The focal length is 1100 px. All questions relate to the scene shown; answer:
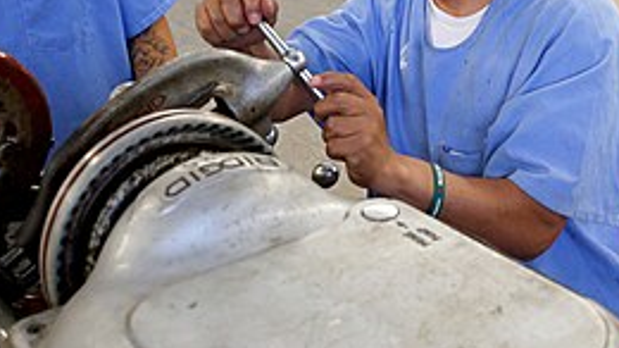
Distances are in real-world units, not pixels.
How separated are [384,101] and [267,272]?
830 mm

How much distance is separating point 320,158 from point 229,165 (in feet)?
8.94

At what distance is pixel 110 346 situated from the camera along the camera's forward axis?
840 millimetres

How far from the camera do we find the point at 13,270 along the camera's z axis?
44.8 inches

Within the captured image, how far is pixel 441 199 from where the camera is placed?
1.31 metres

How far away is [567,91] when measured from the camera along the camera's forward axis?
4.34 feet

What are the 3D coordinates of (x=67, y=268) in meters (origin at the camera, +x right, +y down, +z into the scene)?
(-0.22, 0.09, 1.03)

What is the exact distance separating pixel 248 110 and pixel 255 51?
1.36ft

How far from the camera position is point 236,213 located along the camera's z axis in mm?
953

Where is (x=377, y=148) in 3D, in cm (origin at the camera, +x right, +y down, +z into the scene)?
(8, -3, 131)

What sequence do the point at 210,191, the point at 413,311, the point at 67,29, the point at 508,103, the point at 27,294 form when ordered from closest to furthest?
the point at 413,311, the point at 210,191, the point at 27,294, the point at 508,103, the point at 67,29

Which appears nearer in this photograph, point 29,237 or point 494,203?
point 29,237

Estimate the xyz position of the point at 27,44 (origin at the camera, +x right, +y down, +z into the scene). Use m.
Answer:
(-0.43, -0.20, 1.71)

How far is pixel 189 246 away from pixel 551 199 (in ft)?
1.78

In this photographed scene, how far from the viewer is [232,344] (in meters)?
0.81

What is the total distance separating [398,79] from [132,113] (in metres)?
0.61

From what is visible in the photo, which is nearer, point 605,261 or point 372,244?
point 372,244

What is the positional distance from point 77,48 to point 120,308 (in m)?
0.93

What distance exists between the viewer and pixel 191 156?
3.48ft

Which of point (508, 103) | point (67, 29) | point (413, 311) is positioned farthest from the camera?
point (67, 29)

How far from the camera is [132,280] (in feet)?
3.00

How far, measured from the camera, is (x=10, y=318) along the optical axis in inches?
41.8
